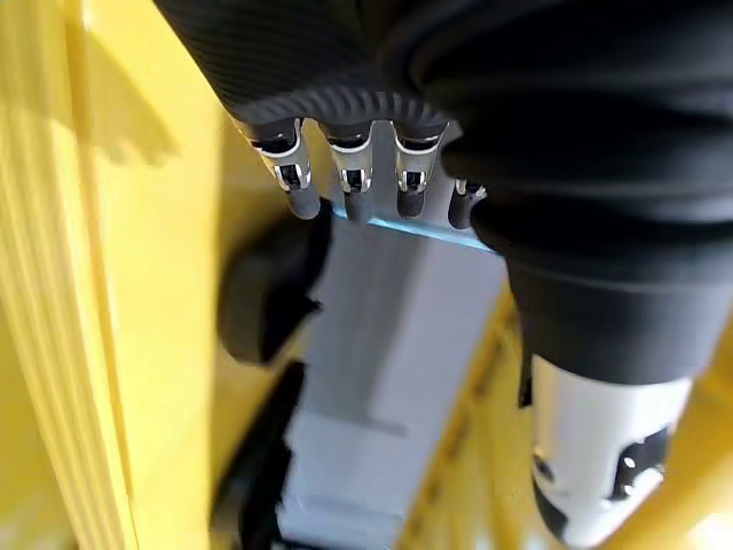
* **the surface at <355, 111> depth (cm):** 9
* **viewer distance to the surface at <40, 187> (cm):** 13
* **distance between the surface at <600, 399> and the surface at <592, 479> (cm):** 2
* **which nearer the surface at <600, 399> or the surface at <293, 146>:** surface at <600, 399>
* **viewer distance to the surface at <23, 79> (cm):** 12
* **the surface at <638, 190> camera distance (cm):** 5
